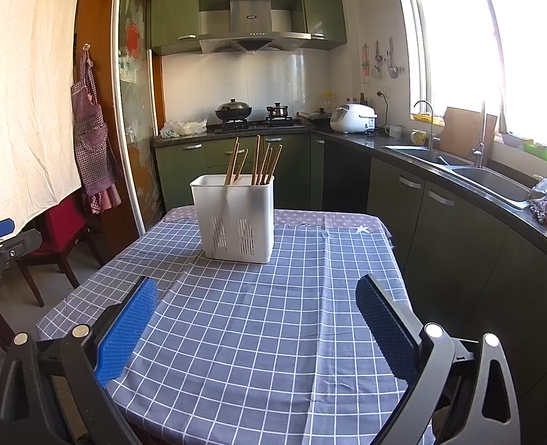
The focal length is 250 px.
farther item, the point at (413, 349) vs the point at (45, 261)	the point at (45, 261)
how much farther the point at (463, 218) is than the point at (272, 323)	0.292 m
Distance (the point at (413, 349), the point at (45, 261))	1.661 m
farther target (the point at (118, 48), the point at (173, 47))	the point at (173, 47)
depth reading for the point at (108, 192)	1.268 m
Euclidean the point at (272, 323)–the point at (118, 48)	1.630 m
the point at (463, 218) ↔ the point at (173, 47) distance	2.327 m
